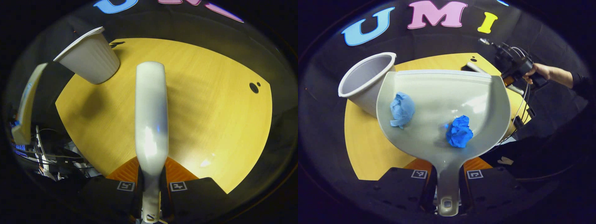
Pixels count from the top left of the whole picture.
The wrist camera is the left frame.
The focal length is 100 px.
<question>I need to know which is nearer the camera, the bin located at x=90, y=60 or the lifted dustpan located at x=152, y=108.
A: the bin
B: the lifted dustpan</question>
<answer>B: the lifted dustpan</answer>
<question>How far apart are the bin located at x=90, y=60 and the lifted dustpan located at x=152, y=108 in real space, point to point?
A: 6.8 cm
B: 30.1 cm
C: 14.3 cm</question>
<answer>B: 30.1 cm</answer>
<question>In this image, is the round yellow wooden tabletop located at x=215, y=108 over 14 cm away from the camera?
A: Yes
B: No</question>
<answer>A: Yes</answer>
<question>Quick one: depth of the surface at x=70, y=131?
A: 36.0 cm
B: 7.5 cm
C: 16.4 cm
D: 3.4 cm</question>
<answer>A: 36.0 cm</answer>
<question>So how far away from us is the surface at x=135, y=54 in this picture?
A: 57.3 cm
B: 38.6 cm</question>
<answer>B: 38.6 cm</answer>
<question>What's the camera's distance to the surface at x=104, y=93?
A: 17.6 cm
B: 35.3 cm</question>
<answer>B: 35.3 cm</answer>
